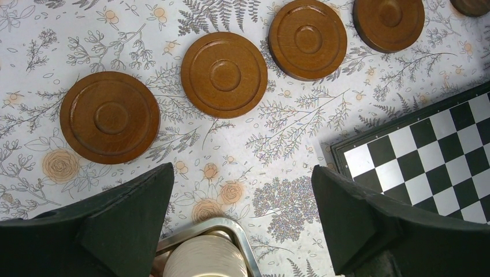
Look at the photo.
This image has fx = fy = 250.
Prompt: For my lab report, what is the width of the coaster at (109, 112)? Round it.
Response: about 11 centimeters

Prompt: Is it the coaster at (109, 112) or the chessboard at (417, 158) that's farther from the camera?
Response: the chessboard

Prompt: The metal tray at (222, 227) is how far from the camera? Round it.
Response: about 31 centimeters

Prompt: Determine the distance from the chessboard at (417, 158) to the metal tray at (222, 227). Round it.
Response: about 29 centimeters

